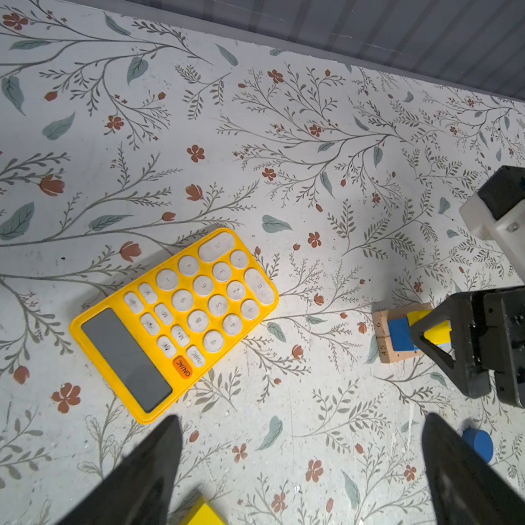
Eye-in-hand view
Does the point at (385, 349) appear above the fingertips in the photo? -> Yes.
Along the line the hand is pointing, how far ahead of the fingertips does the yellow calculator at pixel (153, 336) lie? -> That'd be 11.3 cm.
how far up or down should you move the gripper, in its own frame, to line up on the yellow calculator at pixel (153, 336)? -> Move the gripper 5.6 cm down.
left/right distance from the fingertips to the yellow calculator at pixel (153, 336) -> Estimate: 10.8 cm to the left.
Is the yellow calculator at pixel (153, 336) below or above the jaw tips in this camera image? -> In the camera image, the yellow calculator at pixel (153, 336) is above the jaw tips.
